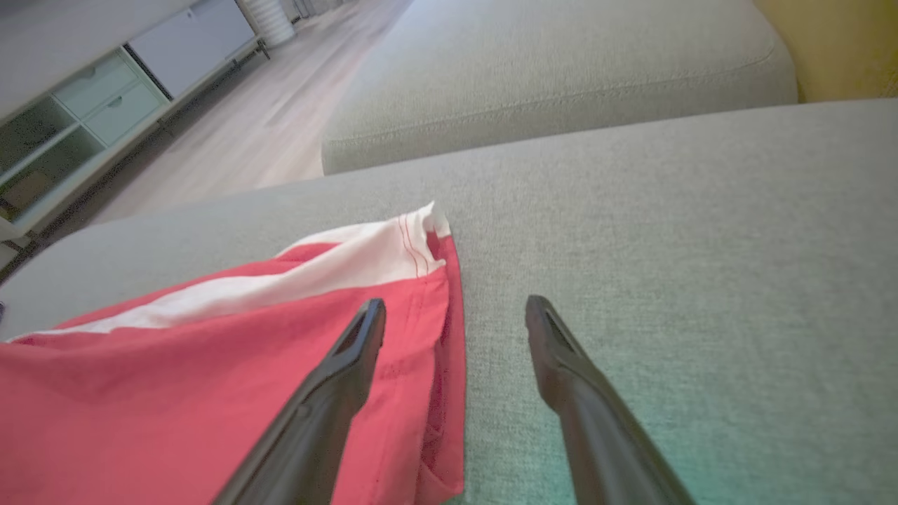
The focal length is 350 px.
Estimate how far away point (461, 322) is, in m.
0.15
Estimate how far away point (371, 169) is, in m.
0.30
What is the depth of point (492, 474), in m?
0.12
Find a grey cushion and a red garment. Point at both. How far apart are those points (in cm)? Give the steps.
Grey cushion: at (491, 72), depth: about 38.3 cm
Red garment: at (144, 391), depth: about 17.2 cm
Offset across the image: about 35.5 cm
Depth offset = 38.3 - 17.2 = 21.1 cm
Straight-line distance = sqrt(offset across the image^2 + depth offset^2) = sqrt(35.5^2 + 21.1^2) = 41.3 cm
